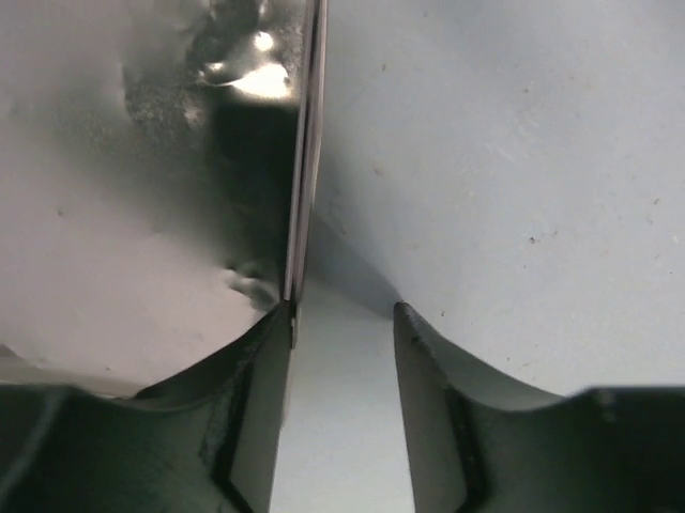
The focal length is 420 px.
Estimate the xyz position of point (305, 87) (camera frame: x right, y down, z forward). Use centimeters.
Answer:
(-1.2, -5.0, 12.1)

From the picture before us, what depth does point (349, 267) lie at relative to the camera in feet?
0.487

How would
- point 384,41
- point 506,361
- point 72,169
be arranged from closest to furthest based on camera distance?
point 384,41 → point 72,169 → point 506,361

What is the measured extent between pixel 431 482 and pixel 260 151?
10.1cm

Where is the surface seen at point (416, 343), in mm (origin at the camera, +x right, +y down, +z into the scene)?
(17, 21, 104)

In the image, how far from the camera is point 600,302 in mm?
149

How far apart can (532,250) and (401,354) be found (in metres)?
0.063

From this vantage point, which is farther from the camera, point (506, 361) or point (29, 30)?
point (506, 361)

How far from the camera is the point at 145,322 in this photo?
16.4cm

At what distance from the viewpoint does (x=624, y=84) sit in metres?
0.117

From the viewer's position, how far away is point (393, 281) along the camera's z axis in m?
0.150

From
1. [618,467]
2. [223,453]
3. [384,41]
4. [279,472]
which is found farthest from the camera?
[279,472]

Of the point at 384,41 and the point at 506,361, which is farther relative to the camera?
the point at 506,361

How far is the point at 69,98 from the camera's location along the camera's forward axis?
12.6cm

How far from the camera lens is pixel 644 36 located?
4.38 inches

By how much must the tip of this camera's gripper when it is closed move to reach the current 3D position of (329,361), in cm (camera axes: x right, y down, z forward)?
(-0.5, 2.3, 1.9)

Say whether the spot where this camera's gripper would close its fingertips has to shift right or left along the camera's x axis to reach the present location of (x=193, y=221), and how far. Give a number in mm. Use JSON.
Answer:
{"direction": "left", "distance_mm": 50}

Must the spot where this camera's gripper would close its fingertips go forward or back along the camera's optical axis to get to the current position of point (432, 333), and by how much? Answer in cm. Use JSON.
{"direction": "back", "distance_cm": 3.9}

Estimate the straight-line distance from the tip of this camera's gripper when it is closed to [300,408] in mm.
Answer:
60

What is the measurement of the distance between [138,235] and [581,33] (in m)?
0.150

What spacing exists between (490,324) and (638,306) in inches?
2.05

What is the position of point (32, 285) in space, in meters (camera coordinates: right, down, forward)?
(-0.120, 0.010, 0.159)

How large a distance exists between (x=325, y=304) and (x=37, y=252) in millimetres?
107

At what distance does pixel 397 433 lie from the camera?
0.185m

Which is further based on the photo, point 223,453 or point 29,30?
point 29,30

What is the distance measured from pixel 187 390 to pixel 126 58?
10.1cm

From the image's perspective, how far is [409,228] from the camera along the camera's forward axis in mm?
140
